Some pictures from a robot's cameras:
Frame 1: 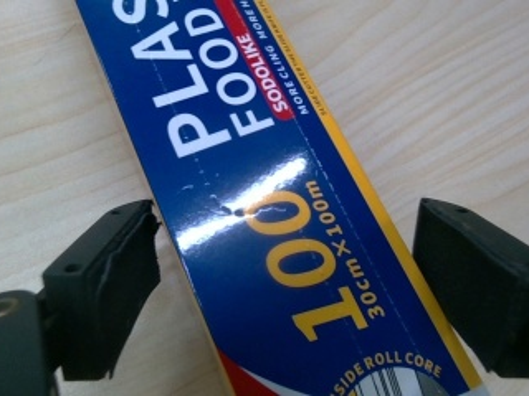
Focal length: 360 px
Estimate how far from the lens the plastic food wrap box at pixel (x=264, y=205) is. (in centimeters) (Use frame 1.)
About 10.1 centimeters

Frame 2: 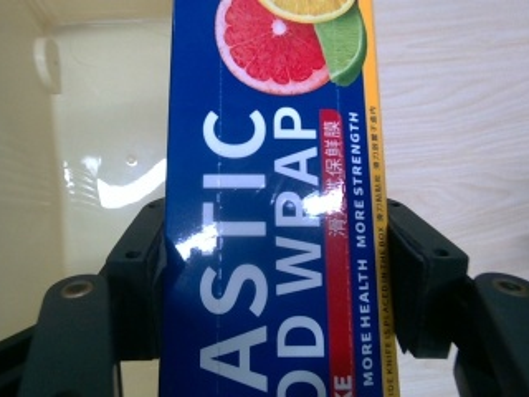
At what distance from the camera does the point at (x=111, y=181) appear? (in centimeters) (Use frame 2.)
About 33.9 centimeters

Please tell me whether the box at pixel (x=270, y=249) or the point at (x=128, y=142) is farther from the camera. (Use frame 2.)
The point at (x=128, y=142)

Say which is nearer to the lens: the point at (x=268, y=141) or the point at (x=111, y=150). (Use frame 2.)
The point at (x=268, y=141)

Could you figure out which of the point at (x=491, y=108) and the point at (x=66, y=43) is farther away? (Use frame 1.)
The point at (x=491, y=108)

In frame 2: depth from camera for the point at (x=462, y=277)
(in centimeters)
About 7.7 centimeters

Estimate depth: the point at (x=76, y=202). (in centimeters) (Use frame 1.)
About 12.5 centimeters

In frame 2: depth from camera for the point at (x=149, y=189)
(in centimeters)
About 34.7 centimeters

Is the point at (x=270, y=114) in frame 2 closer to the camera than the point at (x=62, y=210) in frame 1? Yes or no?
Yes

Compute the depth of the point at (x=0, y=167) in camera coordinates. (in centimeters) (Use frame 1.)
About 12.2 centimeters

